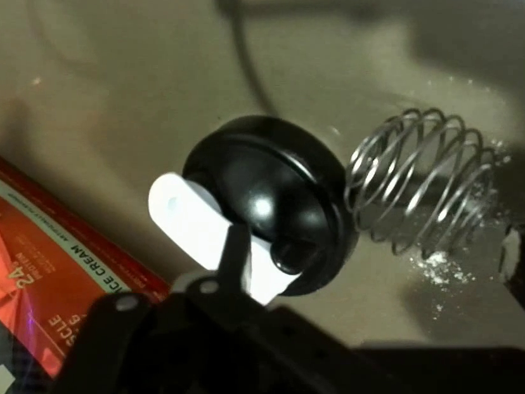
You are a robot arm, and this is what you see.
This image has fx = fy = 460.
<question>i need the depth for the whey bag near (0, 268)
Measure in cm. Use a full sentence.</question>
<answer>The camera sees the whey bag near (0, 268) at a depth of 28 cm.</answer>
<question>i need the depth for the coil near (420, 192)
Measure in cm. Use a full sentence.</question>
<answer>The camera sees the coil near (420, 192) at a depth of 20 cm.</answer>
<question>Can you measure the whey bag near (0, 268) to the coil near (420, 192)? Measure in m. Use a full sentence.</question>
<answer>The real-world distance between the whey bag near (0, 268) and the coil near (420, 192) is approximately 0.24 m.</answer>
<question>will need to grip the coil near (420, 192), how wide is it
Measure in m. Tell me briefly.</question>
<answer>The true width of the coil near (420, 192) is 0.06 m.</answer>
